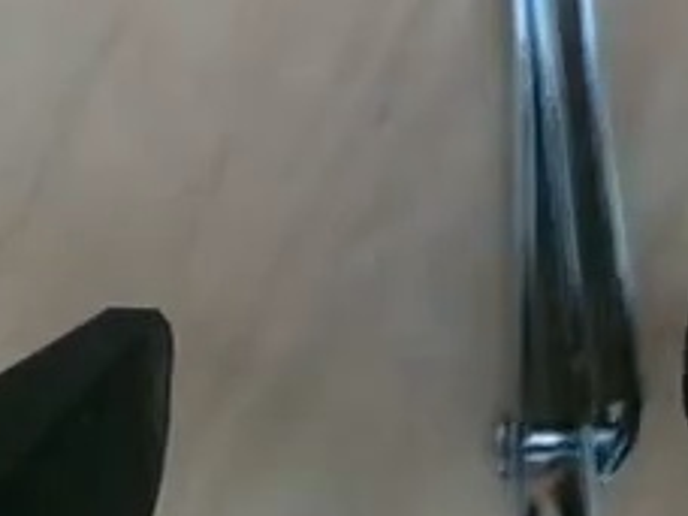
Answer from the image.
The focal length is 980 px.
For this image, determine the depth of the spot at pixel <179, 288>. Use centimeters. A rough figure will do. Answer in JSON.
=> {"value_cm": 12}
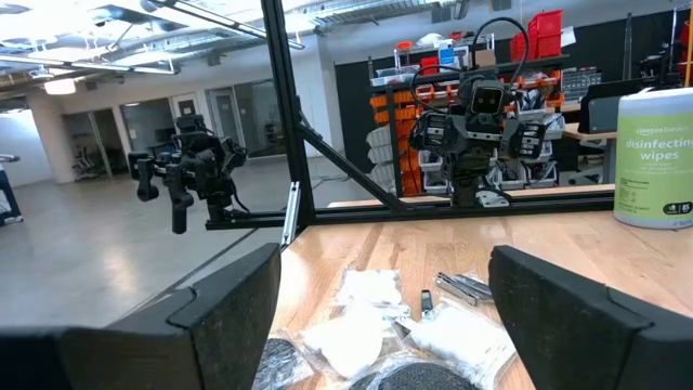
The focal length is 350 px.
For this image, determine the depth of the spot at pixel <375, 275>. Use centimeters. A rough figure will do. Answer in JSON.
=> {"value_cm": 50}
